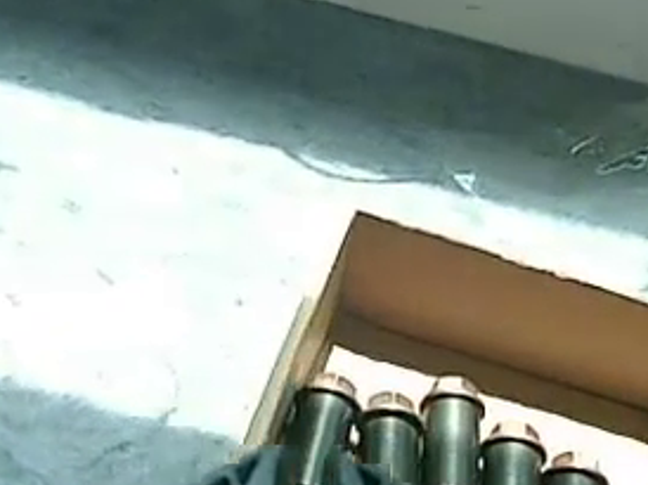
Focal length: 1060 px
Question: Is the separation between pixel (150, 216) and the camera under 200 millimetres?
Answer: Nope

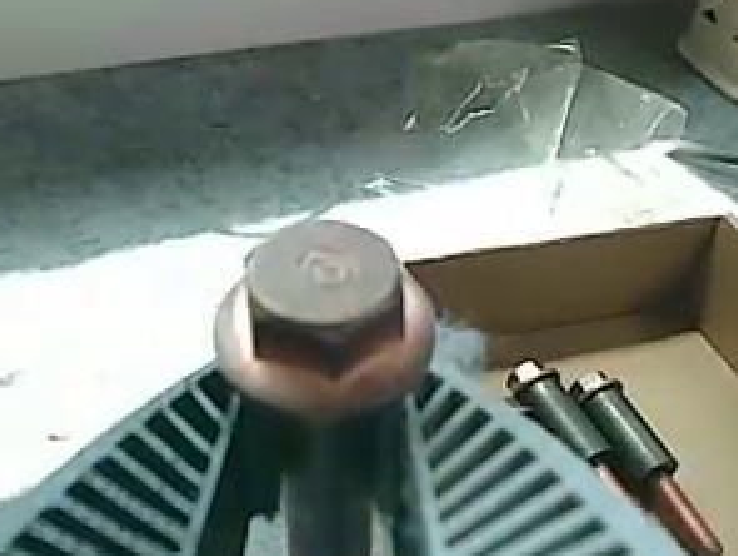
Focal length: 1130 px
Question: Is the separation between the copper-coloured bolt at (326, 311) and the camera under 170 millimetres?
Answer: Yep

